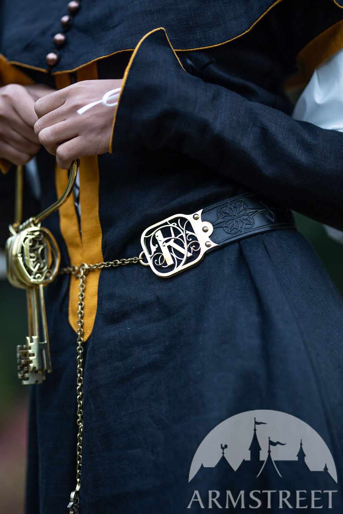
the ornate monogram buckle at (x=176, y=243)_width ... 67 mm
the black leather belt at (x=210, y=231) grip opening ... 50 mm
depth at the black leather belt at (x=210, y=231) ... 677 mm
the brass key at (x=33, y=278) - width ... 63 mm
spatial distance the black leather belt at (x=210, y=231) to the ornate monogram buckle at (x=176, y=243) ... 44 mm
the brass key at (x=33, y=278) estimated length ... 305 mm
